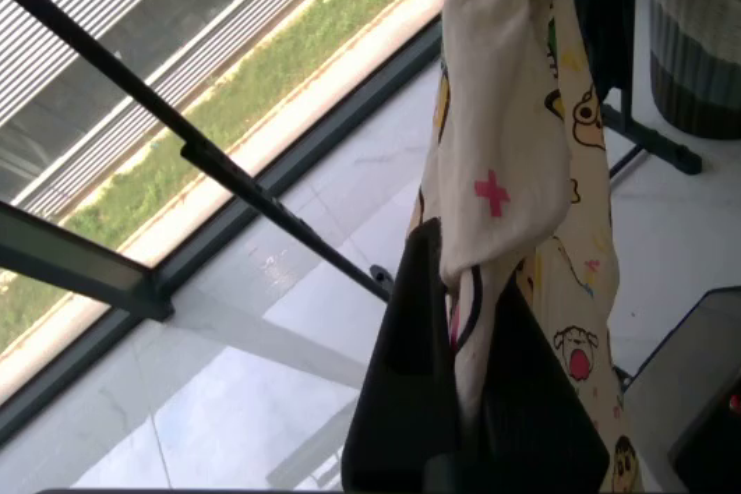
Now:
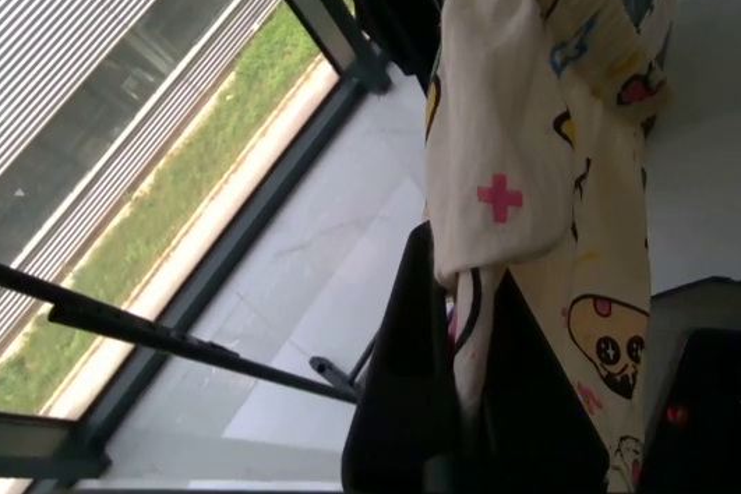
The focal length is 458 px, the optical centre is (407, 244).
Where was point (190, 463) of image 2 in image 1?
[241, 333]
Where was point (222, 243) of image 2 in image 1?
[306, 139]
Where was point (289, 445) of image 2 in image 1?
[334, 340]
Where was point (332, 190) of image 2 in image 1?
[424, 111]
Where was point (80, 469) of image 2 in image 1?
[148, 310]
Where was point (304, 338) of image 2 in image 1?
[368, 244]
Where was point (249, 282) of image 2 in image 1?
[324, 183]
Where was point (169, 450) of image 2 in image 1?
[224, 317]
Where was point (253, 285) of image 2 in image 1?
[327, 186]
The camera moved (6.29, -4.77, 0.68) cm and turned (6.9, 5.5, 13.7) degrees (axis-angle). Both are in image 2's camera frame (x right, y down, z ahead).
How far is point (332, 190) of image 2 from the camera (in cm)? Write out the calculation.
Same point in image 1: (424, 111)
Lens distortion: small
Corrected for the turn = (424, 111) rotated by (-6.9, -5.5, -13.7) degrees = (356, 173)
Parallax in x = 356 - 332 = 24 px
Pixels from centre = 356 - 407 = -51 px
Depth = (focal length * move right - pixels from centre * move ahead) / parallax = (458 * 6.29 - (-51) * 0.68) / 24 = (2880.82 - (-34.68)) / 24 = 2915.5 / 24 = 121.5 cm
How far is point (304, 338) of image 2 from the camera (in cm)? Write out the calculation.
Same point in image 1: (368, 244)
Lens distortion: small
Corrected for the turn = (368, 244) rotated by (-6.9, -5.5, -13.7) degrees = (331, 314)
Parallax in x = 331 - 304 = 27 px
Pixels from centre = 331 - 407 = -76 px
Depth = (focal length * move right - pixels from centre * move ahead) / parallax = (458 * 6.29 - (-76) * 0.68) / 27 = (2880.82 - (-51.68)) / 27 = 2932.5 / 27 = 108.6 cm
